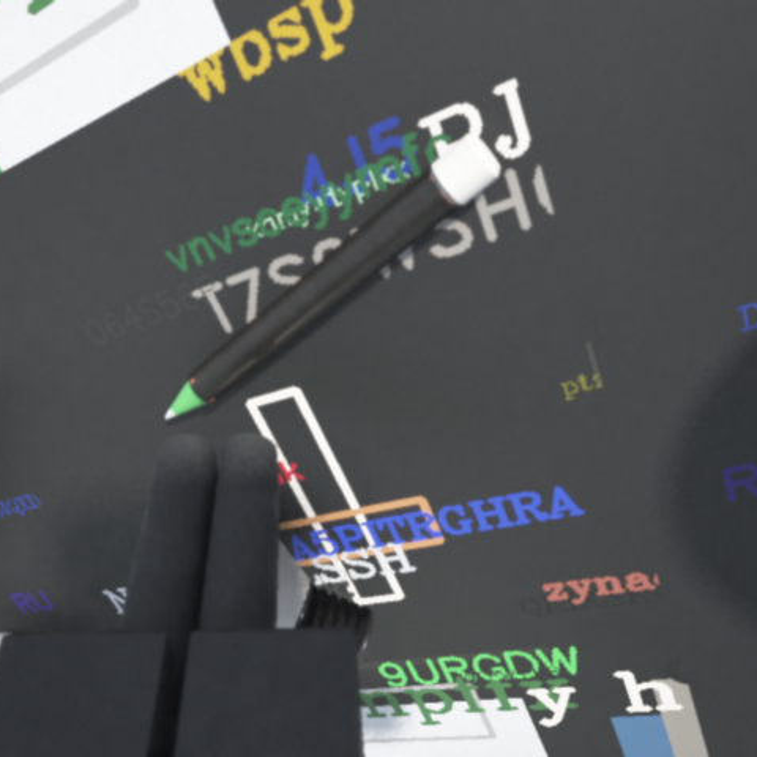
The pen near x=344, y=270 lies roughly 4 centimeters from the fingertips.
